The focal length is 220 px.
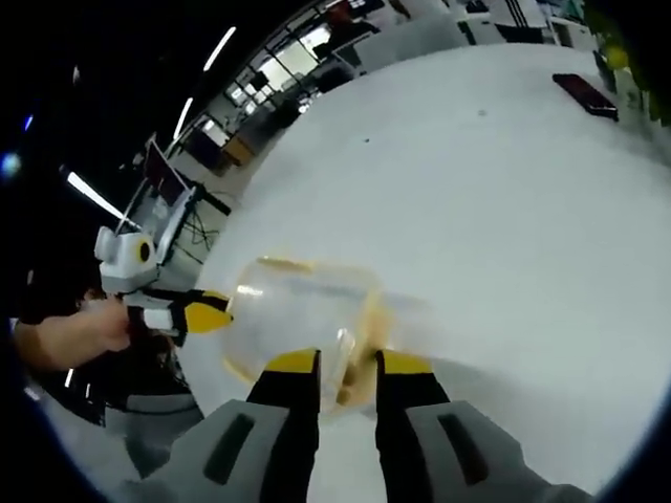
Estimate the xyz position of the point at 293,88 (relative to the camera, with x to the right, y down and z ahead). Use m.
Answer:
(-1.173, -3.819, 3.935)

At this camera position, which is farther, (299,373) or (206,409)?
(206,409)

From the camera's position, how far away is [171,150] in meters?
3.689

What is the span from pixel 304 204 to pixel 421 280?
0.255 m

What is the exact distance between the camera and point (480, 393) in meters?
0.116

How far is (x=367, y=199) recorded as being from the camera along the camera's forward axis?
286 mm

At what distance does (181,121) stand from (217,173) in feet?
6.392

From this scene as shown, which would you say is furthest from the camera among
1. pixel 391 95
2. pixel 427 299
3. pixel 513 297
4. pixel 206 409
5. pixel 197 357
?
pixel 391 95

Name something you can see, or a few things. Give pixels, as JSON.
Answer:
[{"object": "container", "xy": [304, 314]}]

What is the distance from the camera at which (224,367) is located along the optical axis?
0.297 meters

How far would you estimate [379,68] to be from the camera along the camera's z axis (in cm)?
67.0

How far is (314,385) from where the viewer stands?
7.9 cm

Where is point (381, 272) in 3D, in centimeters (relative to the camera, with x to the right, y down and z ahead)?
(3.7, 1.7, 22.0)

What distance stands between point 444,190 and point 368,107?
1.245ft

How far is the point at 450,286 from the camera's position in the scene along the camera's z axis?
0.172m

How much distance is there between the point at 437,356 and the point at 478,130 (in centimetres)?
28.5

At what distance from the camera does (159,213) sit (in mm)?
3407

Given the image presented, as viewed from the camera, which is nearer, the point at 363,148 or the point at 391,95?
the point at 363,148
